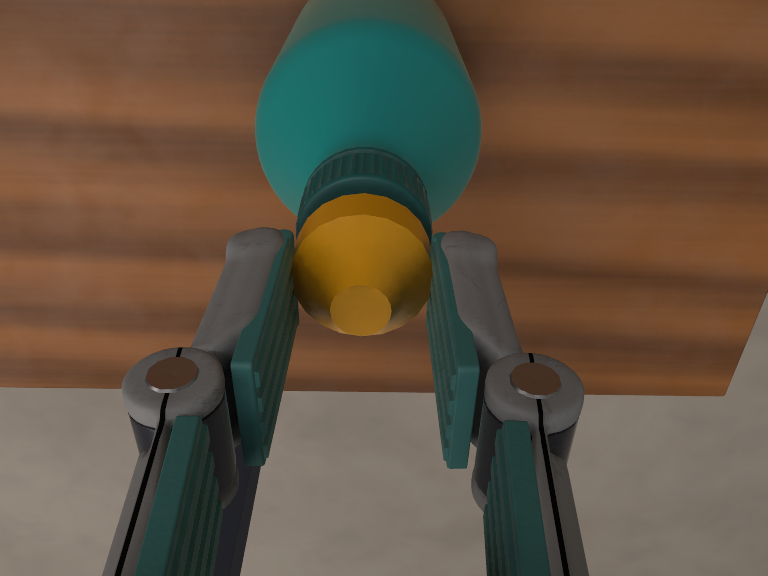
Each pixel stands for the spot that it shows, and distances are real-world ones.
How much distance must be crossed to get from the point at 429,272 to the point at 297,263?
2.7cm

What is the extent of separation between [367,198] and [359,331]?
0.092 ft

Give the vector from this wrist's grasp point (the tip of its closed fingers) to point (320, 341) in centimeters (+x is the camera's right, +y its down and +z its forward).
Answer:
(-3.3, 2.6, 26.6)

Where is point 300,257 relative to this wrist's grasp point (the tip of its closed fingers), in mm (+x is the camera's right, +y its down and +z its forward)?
(-12, -12, 1)

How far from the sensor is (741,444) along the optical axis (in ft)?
4.986

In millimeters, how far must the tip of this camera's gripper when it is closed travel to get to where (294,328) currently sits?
18

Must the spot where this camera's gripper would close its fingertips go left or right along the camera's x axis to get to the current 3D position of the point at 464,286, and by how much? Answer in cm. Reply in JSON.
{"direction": "right", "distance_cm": 1.9}

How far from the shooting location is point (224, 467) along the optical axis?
0.108m

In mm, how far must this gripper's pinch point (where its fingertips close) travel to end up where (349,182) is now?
32

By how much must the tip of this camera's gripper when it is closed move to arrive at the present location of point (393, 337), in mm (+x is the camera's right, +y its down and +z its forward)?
(10, 23, 264)

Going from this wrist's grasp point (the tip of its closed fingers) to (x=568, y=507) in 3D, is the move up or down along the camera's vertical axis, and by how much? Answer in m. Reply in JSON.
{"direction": "down", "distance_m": 0.024}

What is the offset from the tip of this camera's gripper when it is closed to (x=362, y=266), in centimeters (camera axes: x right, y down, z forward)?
(0.1, -1.0, -0.6)

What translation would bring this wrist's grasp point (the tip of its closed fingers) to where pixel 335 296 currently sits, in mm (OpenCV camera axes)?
(-5, -4, -7)

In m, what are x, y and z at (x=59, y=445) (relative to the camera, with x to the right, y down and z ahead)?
(-0.734, 0.356, 1.520)

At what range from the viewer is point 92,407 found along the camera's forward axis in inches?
57.22

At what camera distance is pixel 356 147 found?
0.531ft

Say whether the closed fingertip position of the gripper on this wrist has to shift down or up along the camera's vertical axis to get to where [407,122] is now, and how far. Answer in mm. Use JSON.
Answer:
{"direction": "up", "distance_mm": 50}

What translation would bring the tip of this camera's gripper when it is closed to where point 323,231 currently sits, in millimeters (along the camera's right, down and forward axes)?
(-7, -17, -2)

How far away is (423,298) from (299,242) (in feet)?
0.094

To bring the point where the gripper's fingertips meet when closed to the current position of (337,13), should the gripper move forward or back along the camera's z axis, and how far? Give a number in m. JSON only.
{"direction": "forward", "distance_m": 0.069}
